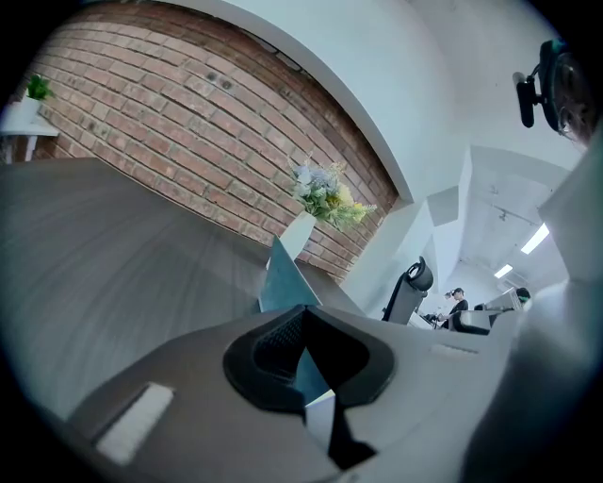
1. depth of the point at (183, 220)
A) 34.9 cm B) 21.9 cm C) 55.5 cm
A)
2. Please estimate how far the point at (331, 237) lies from the point at (422, 308).
A) 374.1 cm B) 758.3 cm C) 184.6 cm
A)
3. What's the depth of the point at (422, 308) in this frame?
A) 124.3 cm B) 263.7 cm
B)
4. need distance the point at (423, 274) to the point at (183, 220)
A) 230.6 cm B) 483.6 cm C) 110.0 cm
C)
5. What depth does the camera see the point at (206, 298) at?
A) 42.4 cm B) 89.5 cm C) 20.1 cm D) 9.5 cm
C)
